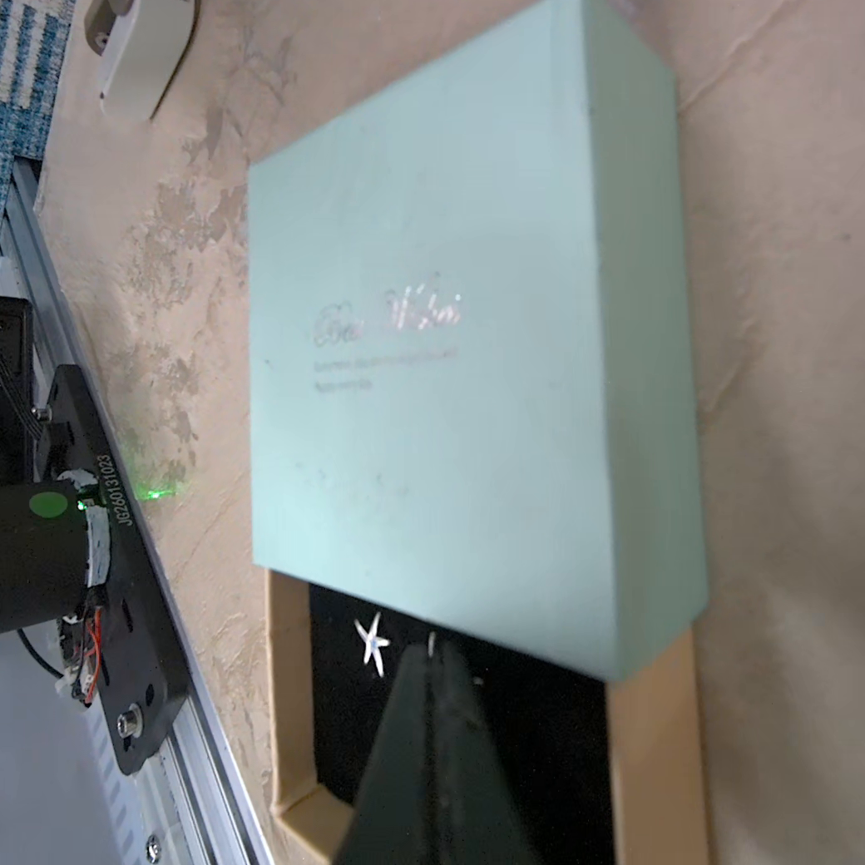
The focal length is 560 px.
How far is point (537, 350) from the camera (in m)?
0.082
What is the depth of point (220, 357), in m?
0.217
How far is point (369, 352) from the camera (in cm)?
10.5
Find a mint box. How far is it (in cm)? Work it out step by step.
Pixel: (475, 455)
Endpoints: (446, 55), (485, 638)
Size in the image = √((485 − 446)² + (638 − 55)²) = 584 px
Physical size ≈ 8.8 cm
Depth = focal length × physical size / size in the image = 560 × 8.8 / 584 = 8.4 cm
